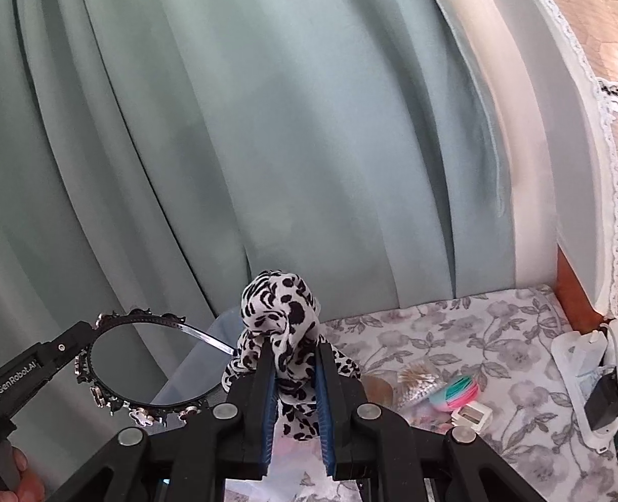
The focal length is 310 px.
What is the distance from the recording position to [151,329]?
0.474 meters

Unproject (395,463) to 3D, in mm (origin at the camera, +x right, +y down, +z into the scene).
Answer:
(19, 45, 53)

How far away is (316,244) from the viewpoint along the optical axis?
52.9cm

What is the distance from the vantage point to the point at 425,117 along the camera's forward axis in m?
0.401

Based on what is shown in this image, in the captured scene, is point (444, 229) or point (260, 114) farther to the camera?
point (444, 229)

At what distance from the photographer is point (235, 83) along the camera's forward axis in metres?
0.408

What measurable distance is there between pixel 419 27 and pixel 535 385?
50.3 centimetres

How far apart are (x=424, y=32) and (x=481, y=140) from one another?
6.79 inches

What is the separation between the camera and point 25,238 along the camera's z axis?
339 millimetres

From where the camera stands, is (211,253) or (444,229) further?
(211,253)

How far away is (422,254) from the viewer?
49.7 cm

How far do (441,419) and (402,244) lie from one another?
0.917 feet

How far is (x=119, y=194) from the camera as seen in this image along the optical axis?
1.508ft

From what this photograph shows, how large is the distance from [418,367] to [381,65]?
0.428 m

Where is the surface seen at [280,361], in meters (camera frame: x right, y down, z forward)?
(-0.011, 0.042, 0.113)

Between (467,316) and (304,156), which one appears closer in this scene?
(304,156)

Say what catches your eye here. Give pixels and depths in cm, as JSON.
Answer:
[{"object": "floral tablecloth", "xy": [464, 333], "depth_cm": 47.3}, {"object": "shiny wrapper", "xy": [418, 381], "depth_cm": 38.6}, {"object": "black-and-white spotted scarf", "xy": [282, 323], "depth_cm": 12.1}]

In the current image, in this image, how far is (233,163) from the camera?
469 mm
